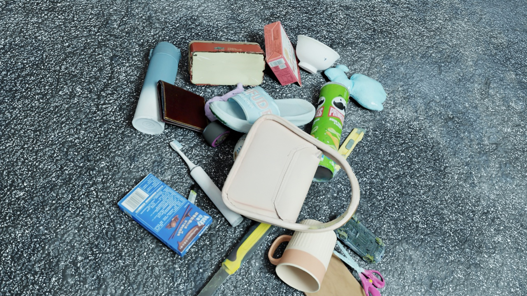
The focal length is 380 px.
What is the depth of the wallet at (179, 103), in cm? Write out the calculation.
Edge pixels: (158, 81), (202, 131)
True size across the view ≈ 14.2 cm
Size in the image = √((202 − 158)² + (131 − 81)²) = 67 px
Distance = focal length × true size ÷ size in the image = 380 × 14.2 ÷ 67 = 80.5 cm
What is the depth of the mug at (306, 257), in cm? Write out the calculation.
Edge pixels: (268, 252), (332, 252)
True size across the view ≈ 12.0 cm
Size in the image = 332 − 268 = 64 px
Distance = focal length × true size ÷ size in the image = 380 × 12.0 ÷ 64 = 71.2 cm
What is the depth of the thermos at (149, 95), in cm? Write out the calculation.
Edge pixels: (167, 42), (145, 133)
True size across the view ≈ 20.5 cm
Size in the image = √((167 − 145)² + (133 − 42)²) = 94 px
Distance = focal length × true size ÷ size in the image = 380 × 20.5 ÷ 94 = 82.9 cm
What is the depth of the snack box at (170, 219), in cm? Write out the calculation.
Edge pixels: (133, 187), (198, 238)
True size across the view ≈ 15.2 cm
Size in the image = √((198 − 133)² + (238 − 187)²) = 83 px
Distance = focal length × true size ÷ size in the image = 380 × 15.2 ÷ 83 = 69.6 cm
